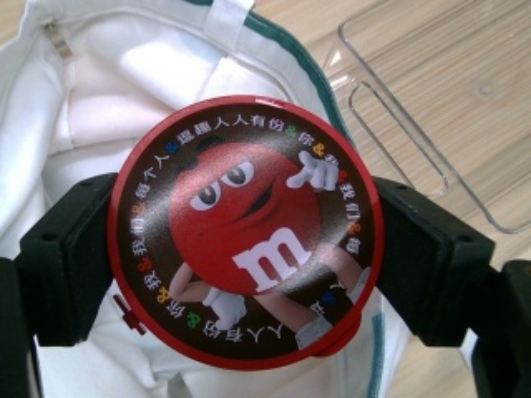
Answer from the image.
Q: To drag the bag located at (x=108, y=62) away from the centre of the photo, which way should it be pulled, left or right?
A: Left
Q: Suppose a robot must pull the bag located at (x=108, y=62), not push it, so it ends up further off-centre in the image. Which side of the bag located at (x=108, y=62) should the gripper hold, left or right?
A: Left
